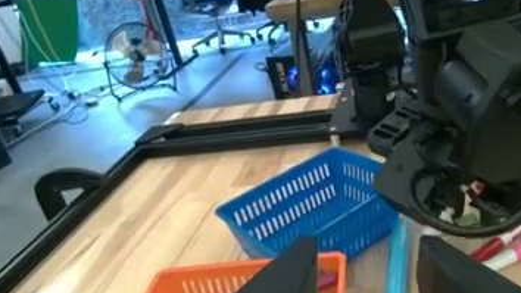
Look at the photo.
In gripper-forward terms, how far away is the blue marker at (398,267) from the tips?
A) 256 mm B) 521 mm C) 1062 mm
A)
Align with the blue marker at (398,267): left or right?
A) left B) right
B)
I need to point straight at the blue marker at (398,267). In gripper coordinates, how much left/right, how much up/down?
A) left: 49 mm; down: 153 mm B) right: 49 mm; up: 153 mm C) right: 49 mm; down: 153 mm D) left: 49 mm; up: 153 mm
C)
